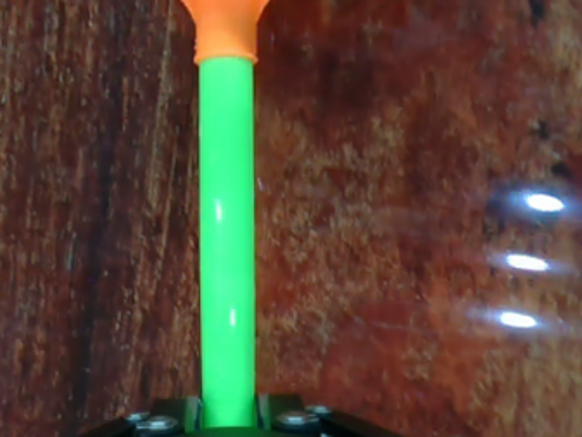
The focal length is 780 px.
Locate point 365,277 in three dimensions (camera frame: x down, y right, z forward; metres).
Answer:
(0.027, 0.034, 0.358)

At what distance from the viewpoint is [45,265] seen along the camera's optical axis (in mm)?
355

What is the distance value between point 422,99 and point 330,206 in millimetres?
63

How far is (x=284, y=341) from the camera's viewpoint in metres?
0.359

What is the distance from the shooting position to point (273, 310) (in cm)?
35.8

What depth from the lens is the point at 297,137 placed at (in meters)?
0.354

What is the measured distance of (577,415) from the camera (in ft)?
1.193

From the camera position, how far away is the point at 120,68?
1.151ft

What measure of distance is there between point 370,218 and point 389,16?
0.090 meters

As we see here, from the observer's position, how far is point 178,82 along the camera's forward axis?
1.153ft

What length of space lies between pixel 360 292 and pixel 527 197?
8.5 centimetres

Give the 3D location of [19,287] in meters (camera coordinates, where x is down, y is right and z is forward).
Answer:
(0.032, -0.126, 0.356)

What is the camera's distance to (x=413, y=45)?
352 millimetres

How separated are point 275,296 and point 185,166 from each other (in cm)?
7.2

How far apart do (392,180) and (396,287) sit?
0.159 feet

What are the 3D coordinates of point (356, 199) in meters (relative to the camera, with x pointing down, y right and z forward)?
(-0.009, 0.030, 0.356)

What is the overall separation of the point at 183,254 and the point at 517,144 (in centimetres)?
15.8

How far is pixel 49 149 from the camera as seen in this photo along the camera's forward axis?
1.157 feet
